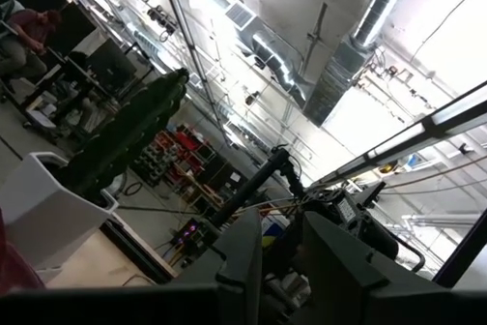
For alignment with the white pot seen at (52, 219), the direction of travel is left.
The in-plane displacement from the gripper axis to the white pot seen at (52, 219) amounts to 28.2 cm to the left and 14.7 cm down.
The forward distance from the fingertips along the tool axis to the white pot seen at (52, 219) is 26.5 cm.
